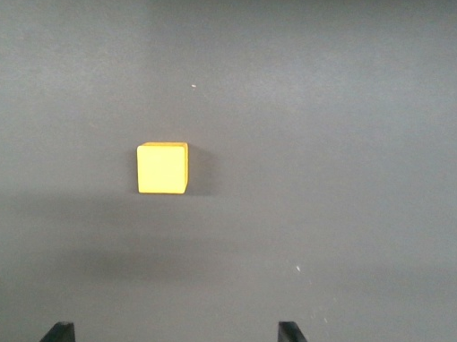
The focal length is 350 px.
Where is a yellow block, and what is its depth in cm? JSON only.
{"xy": [163, 160], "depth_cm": 36.4}
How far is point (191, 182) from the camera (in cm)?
42.0
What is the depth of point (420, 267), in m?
0.432
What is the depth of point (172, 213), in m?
0.431
